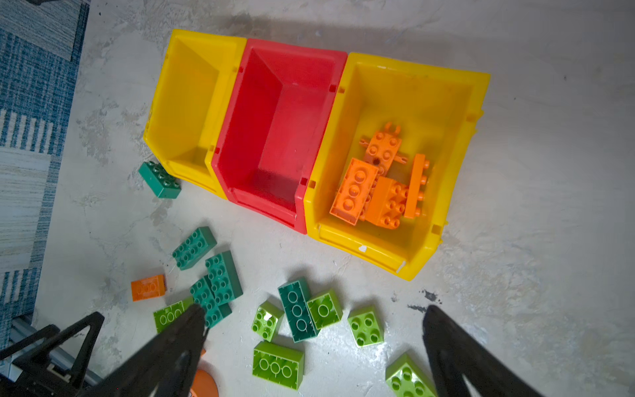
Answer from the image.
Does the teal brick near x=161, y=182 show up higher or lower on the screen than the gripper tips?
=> higher
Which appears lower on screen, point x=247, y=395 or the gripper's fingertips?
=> point x=247, y=395
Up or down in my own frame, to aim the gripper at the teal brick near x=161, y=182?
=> down
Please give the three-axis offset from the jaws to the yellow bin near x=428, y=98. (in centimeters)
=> 11.5 cm to the right, 6.9 cm up, 17.1 cm forward
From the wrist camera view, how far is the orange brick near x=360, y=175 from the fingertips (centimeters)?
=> roughly 17.7 cm
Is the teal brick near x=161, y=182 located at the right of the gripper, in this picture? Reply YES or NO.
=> NO
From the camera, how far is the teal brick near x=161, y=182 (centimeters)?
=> roughly 35.0 cm
